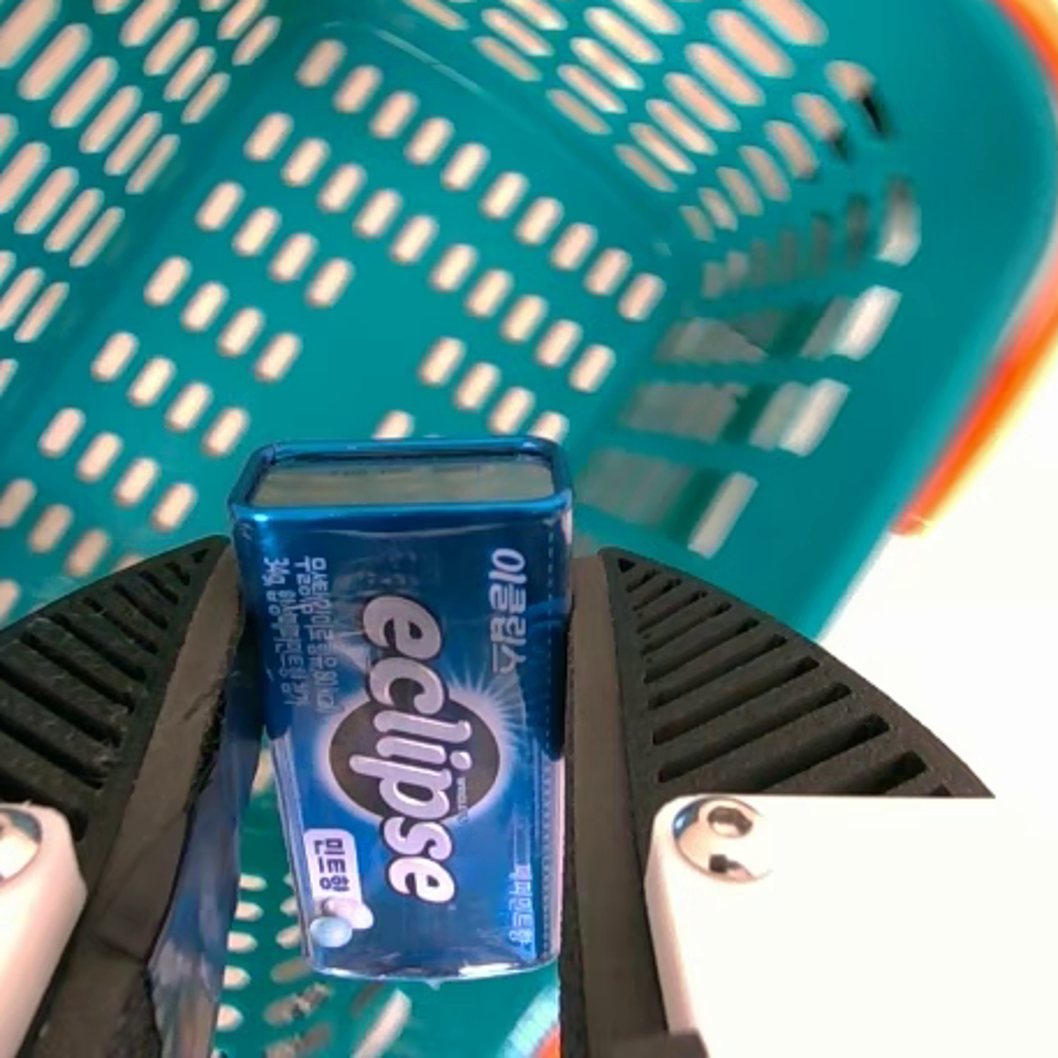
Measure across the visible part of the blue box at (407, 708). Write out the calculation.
Actual span ≈ 7.6 cm
Edge pixels: (399, 444), (416, 976)
Span in the image = √((416 − 399)² + (976 − 444)²) = 532 px
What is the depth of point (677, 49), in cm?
28.8
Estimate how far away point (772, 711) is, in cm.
8.8
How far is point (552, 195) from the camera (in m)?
0.38
